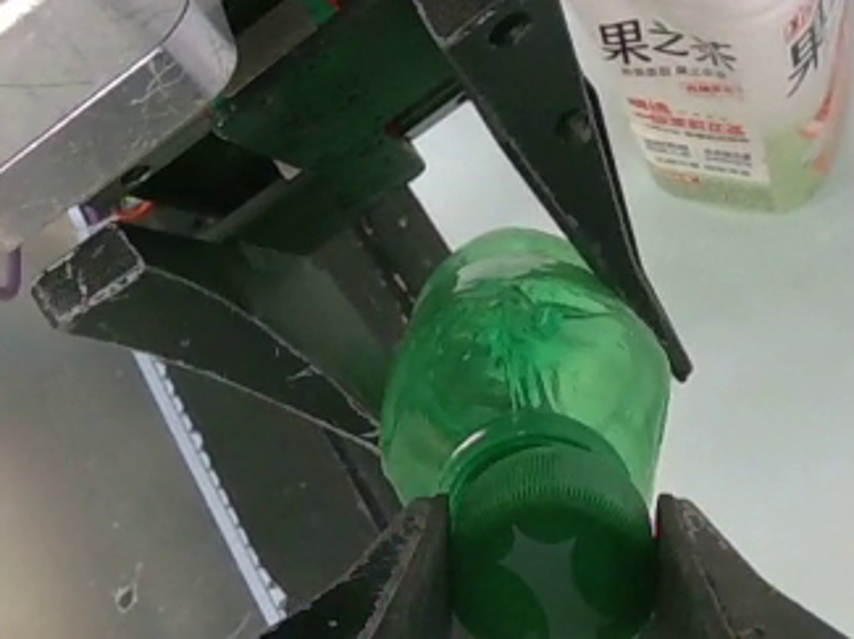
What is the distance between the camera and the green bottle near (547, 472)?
135 mm

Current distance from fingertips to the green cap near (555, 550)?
18 mm

